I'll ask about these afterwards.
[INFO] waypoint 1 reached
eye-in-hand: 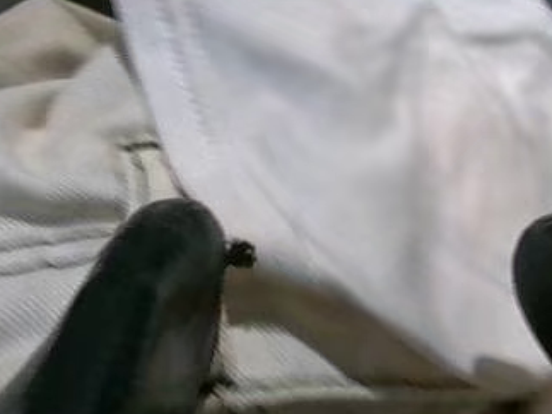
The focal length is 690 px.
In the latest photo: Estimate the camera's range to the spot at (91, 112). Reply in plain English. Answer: The photo places the spot at (91, 112) at a depth of 135 mm.
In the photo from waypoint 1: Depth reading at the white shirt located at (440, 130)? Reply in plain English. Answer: Seen from the camera, the white shirt located at (440, 130) lies at a depth of 142 mm.
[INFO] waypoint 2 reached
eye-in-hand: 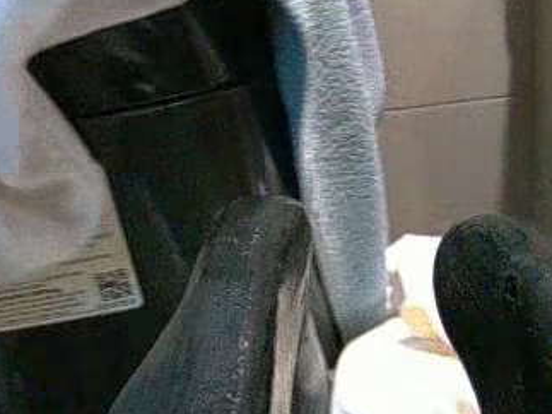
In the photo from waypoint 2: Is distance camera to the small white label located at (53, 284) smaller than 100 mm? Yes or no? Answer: no
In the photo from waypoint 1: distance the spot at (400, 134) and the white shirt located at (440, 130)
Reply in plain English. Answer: The Euclidean distance from the spot at (400, 134) to the white shirt located at (440, 130) measures 11 mm.
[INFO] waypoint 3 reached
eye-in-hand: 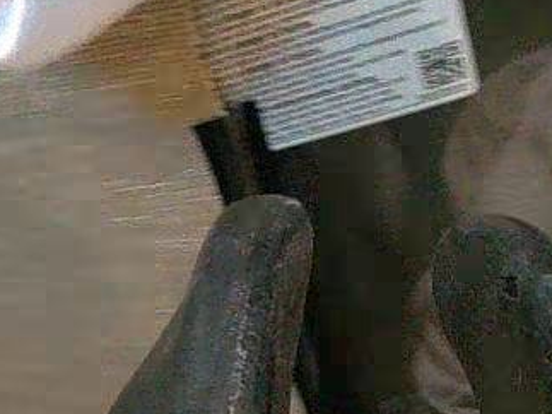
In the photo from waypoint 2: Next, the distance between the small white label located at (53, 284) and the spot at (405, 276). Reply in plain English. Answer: A straight line from the small white label located at (53, 284) to the spot at (405, 276) would be 156 mm long.
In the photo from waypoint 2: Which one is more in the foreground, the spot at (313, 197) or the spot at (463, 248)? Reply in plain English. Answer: From the camera's viewpoint, the closer of the spot at (313, 197) and the spot at (463, 248) is the spot at (463, 248).
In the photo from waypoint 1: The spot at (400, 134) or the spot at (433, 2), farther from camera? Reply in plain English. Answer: Of the spot at (400, 134) and the spot at (433, 2), the one farther from the camera is the spot at (433, 2).
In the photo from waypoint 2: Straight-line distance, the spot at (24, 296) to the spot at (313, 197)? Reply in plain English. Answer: Between the spot at (24, 296) and the spot at (313, 197), the distance is 101 mm.
